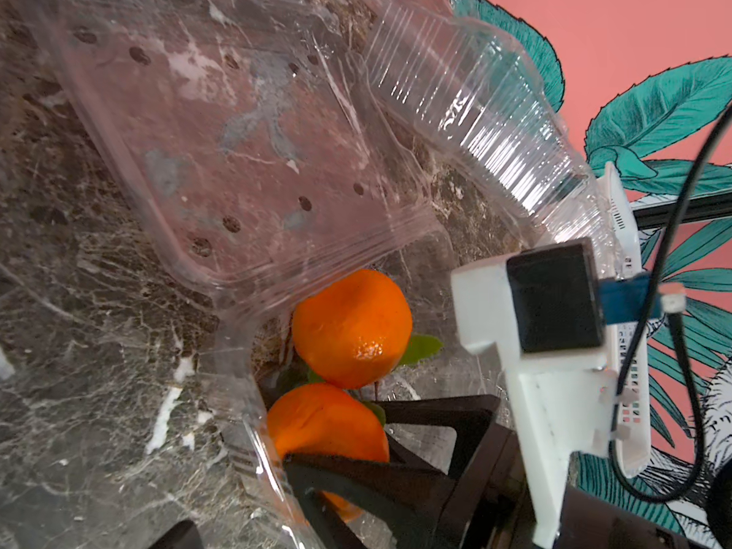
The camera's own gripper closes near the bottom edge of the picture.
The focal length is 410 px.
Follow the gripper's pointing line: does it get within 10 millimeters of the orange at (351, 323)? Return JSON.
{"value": false}
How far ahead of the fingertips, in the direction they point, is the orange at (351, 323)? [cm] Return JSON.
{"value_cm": 9.8}
